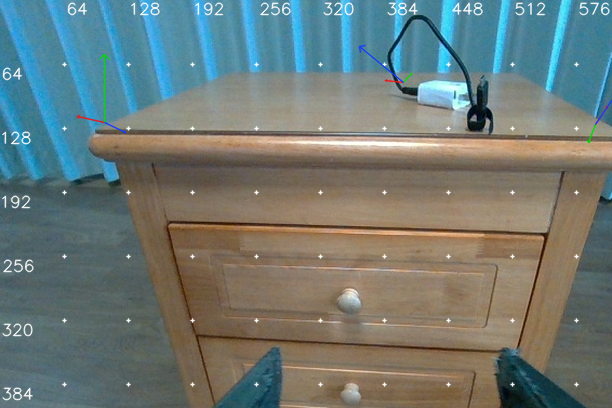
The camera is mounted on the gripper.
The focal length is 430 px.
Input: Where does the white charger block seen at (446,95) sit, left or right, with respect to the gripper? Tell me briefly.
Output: Confirmed: right.
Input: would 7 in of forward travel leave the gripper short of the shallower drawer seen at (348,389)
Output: Yep
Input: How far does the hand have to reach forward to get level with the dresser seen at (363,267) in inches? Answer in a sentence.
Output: The dresser seen at (363,267) is 11.9 in ahead.
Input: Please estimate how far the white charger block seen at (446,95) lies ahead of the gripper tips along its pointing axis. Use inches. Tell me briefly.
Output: 16.0 in in the pointing direction.
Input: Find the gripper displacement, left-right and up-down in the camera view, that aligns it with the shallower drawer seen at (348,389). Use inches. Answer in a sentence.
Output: That's 0.3 in left and 13.0 in down.
